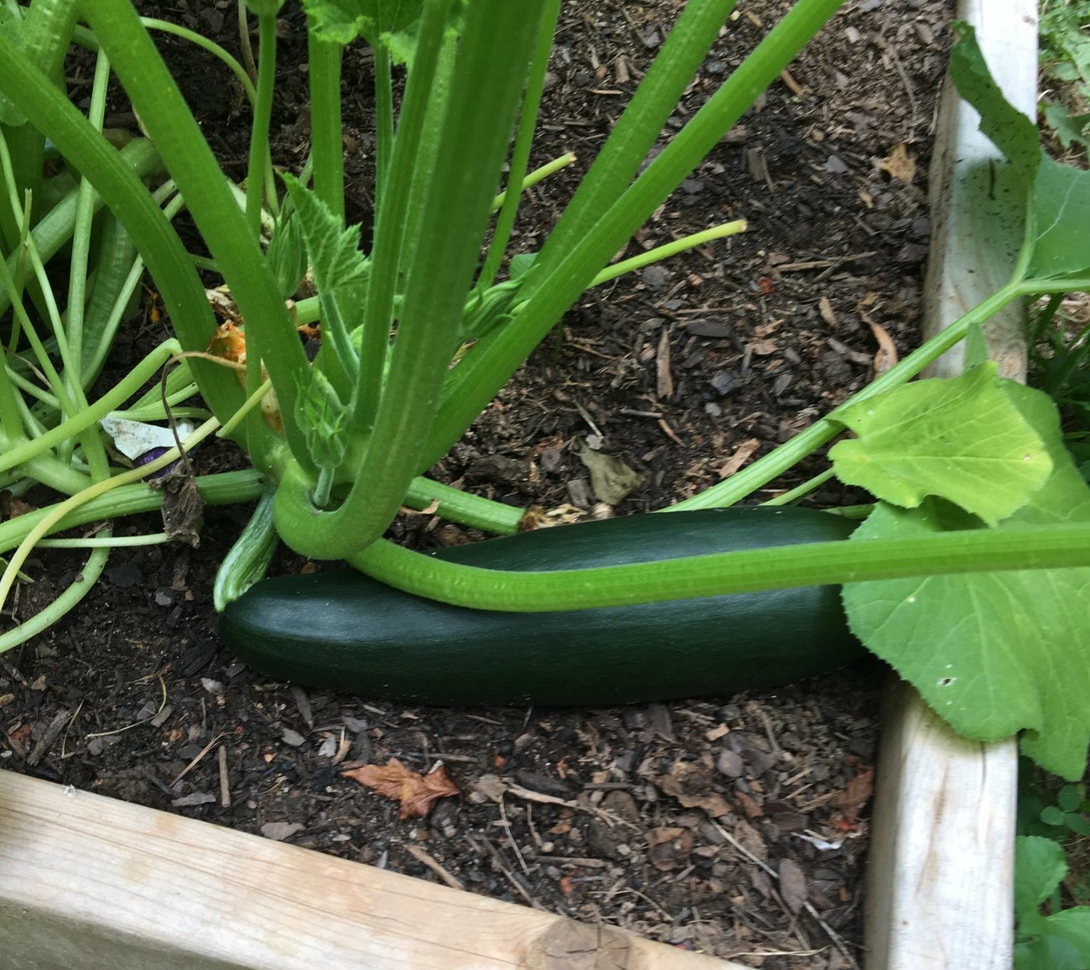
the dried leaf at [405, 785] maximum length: 6.3 centimetres
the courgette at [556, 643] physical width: 9.4 centimetres
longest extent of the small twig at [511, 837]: 4.4 centimetres
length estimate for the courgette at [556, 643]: 33.0 centimetres
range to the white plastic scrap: 80.3 centimetres
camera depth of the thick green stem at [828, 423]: 81.7 centimetres
